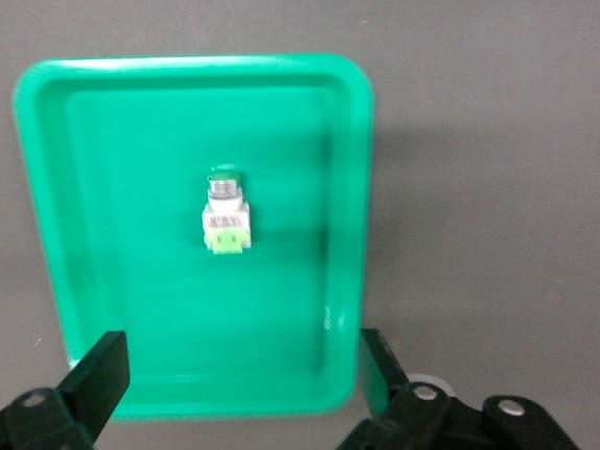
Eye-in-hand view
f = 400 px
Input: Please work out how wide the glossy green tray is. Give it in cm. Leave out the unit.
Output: 26.6
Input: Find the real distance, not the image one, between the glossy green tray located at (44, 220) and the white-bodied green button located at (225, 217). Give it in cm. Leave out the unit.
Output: 14.6
